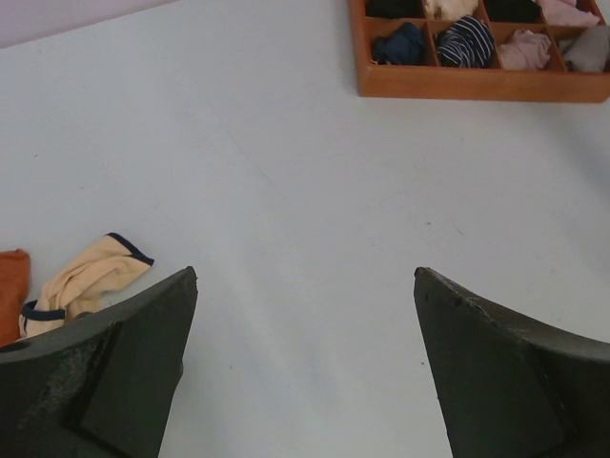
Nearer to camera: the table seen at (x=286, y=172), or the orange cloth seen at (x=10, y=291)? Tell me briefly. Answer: That's the orange cloth.
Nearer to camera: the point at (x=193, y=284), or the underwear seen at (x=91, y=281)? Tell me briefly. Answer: That's the point at (x=193, y=284).
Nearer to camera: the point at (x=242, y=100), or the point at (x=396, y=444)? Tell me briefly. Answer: That's the point at (x=396, y=444).
